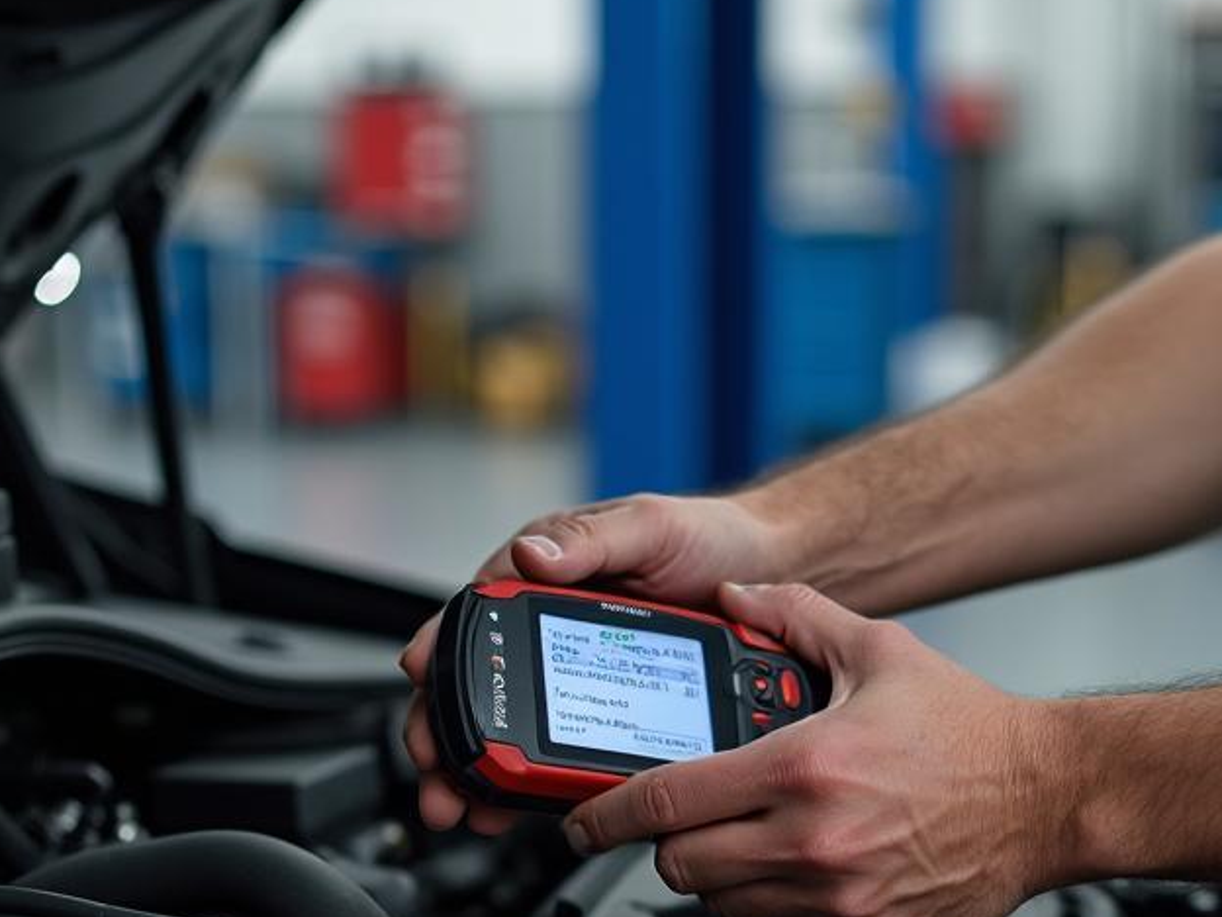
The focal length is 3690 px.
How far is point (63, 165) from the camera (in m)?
2.057
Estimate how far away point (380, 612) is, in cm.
226.1
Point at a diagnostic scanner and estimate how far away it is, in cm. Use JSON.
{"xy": [598, 692], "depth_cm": 176.5}
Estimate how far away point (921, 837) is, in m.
1.667
